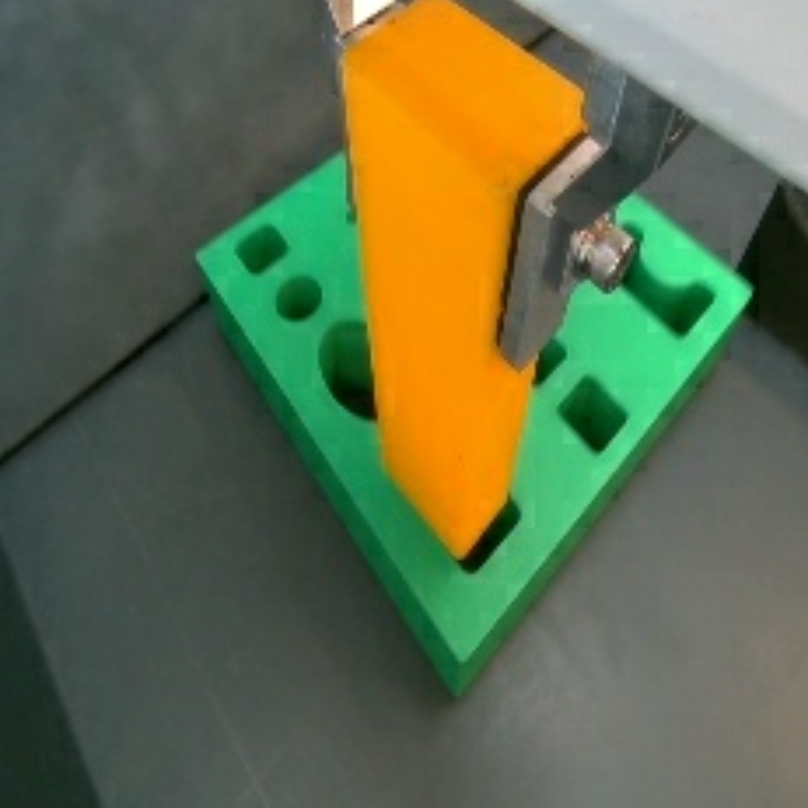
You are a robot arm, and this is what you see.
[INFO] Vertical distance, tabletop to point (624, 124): 8.6 inches.
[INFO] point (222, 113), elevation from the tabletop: 2.4 inches.
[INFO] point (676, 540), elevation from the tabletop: 0.0 inches.
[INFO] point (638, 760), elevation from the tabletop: 0.0 inches.
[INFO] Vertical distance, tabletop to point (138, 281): 1.0 inches.
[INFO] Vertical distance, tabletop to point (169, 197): 1.7 inches.
